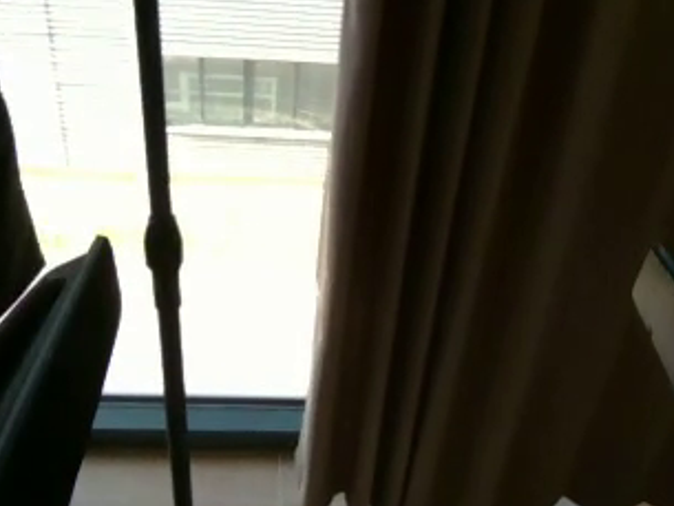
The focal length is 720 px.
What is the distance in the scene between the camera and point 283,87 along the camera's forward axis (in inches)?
41.23

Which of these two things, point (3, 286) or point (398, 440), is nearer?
point (3, 286)

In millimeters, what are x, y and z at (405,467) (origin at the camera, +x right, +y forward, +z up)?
(106, 1085, -332)

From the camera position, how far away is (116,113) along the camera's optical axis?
42.27 inches

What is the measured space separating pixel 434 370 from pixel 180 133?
513 millimetres

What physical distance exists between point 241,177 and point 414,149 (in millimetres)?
376

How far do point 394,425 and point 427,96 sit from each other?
0.50 m

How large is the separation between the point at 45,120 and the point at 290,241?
16.46 inches

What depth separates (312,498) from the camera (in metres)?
1.15

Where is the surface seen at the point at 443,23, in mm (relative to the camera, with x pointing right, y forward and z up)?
(113, 782, 244)

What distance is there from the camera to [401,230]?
35.14 inches

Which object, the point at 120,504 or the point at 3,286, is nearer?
the point at 3,286

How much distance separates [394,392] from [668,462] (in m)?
0.54

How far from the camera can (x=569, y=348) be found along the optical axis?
1.03m

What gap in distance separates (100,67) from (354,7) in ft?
1.47

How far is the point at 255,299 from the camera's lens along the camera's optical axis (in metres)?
1.25

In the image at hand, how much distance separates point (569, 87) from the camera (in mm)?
827

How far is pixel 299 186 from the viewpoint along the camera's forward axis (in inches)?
44.76

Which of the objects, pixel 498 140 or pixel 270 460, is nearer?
pixel 498 140

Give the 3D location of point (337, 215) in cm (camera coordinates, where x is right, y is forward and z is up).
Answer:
(0.0, 88.3, 4.5)

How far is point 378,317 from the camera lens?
96.3cm
